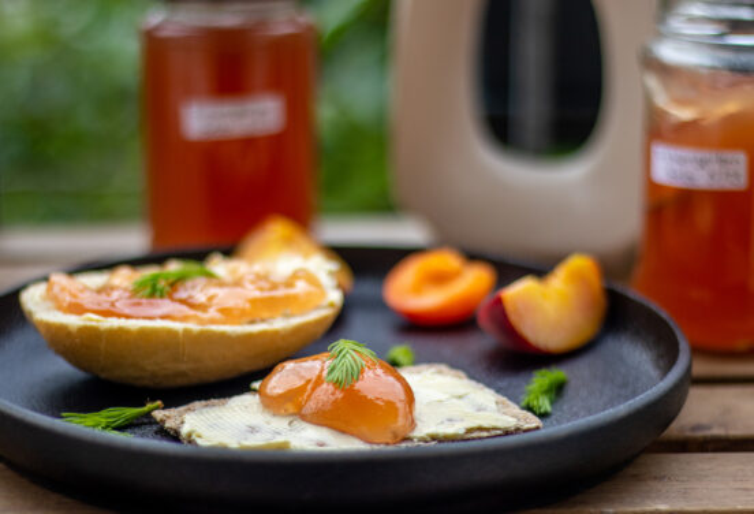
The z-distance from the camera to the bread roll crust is 52.1 cm.
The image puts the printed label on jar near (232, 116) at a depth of 68.7 cm.
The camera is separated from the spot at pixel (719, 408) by 55.5 cm.
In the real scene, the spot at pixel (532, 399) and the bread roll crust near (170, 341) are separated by 11.9 cm, point to point.
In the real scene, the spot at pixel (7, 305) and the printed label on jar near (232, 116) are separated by 14.7 cm, point to point.
